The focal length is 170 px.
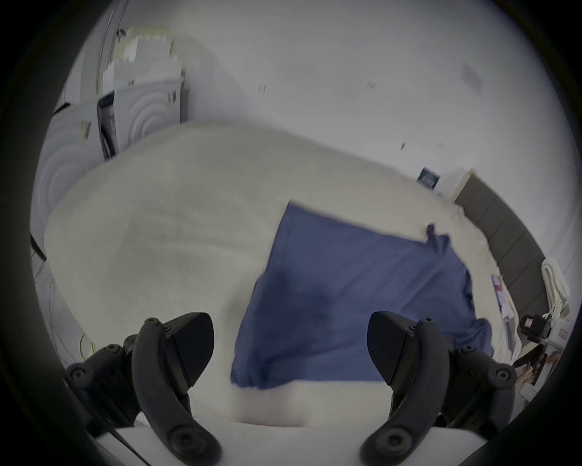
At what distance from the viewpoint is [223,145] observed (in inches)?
23.47

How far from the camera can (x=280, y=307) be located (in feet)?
0.765

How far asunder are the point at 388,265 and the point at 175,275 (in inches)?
16.03

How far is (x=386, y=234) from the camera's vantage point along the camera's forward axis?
405 millimetres

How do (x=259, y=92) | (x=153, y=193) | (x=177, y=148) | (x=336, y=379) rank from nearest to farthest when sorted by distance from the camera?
(x=336, y=379)
(x=153, y=193)
(x=177, y=148)
(x=259, y=92)

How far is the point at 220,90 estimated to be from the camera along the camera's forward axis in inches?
33.60

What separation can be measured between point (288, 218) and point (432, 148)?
120.2 centimetres

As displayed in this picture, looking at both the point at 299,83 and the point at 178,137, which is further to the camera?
the point at 299,83

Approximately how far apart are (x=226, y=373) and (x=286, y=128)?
3.925 feet

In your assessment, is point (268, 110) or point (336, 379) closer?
point (336, 379)

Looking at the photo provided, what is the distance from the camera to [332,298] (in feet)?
0.848

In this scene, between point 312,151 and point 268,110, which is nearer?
point 312,151

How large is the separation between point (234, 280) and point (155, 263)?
5.66 inches

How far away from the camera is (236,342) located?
0.610 feet

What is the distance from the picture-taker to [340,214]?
41.7 centimetres

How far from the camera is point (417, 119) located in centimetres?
73.2

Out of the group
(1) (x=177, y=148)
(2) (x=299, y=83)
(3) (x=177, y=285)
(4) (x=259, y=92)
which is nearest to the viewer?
(3) (x=177, y=285)

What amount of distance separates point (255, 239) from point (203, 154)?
0.425 meters

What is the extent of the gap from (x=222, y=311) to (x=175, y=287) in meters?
0.085

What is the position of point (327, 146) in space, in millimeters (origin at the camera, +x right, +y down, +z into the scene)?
(216, -524, 934)

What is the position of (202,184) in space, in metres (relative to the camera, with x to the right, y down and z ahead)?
(-0.227, -0.126, 0.389)

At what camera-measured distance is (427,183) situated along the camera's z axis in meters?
0.978

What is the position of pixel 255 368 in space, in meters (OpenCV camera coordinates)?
(-0.045, 0.169, 0.169)
